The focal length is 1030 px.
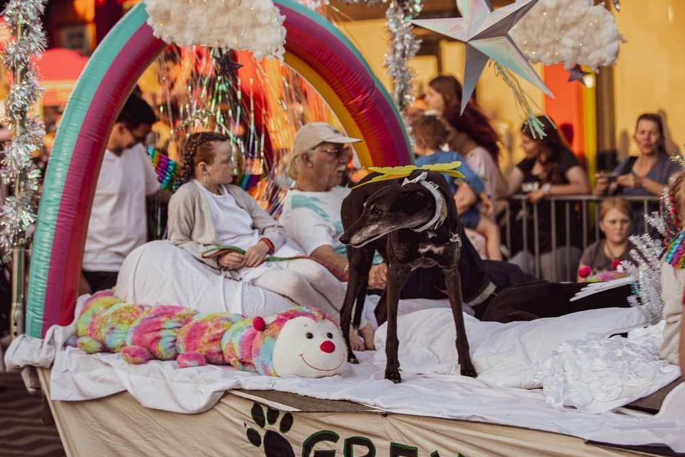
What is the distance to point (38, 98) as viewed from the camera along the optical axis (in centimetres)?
506

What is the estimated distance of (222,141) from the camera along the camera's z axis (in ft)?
16.6

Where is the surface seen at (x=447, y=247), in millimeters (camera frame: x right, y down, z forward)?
(386, 69, 3786)

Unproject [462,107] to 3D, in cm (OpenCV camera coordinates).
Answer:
(46, -46, 395)

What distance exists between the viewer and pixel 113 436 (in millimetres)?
4367

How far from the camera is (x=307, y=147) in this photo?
5207 millimetres

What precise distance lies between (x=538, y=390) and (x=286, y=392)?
3.02 ft

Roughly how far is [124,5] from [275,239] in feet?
23.6

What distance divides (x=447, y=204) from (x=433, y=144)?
285 cm

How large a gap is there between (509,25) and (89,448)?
2.49 metres

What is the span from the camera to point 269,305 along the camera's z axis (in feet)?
15.4

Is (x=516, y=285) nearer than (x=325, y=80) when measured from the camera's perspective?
Yes

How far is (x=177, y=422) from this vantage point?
4.12m

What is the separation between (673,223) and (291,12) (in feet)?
7.85

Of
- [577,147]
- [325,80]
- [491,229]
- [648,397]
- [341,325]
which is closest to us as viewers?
[648,397]

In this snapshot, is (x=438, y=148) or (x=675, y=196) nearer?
(x=675, y=196)

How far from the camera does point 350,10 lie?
9396 mm

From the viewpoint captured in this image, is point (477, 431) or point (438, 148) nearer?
point (477, 431)

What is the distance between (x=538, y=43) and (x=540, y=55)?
0.06m

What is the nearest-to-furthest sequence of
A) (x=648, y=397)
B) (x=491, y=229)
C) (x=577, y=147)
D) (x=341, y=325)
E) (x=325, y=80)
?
(x=648, y=397)
(x=341, y=325)
(x=325, y=80)
(x=491, y=229)
(x=577, y=147)

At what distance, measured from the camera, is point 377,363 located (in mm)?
4314

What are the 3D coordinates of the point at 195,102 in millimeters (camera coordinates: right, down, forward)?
(-824, -706, 5818)

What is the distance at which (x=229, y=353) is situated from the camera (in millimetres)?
4199
